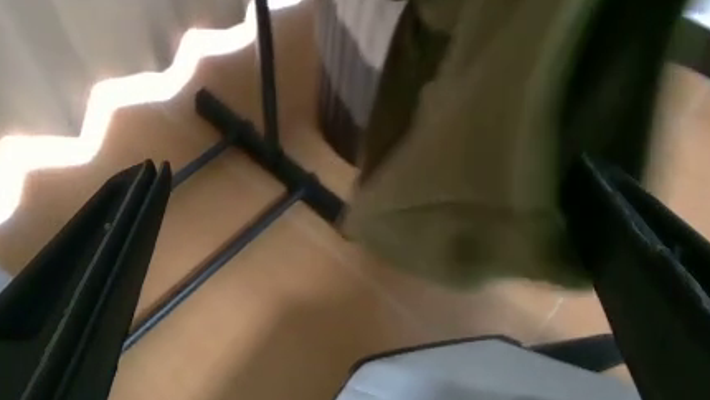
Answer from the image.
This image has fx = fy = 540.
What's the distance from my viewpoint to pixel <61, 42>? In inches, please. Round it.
28in.

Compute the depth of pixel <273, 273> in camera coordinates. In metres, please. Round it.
0.83m.

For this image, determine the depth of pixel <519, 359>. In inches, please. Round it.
21in.

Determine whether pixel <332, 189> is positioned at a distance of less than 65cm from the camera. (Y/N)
N.

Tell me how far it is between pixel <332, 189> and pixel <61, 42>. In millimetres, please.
450mm.

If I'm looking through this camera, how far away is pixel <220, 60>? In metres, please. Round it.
0.95m.

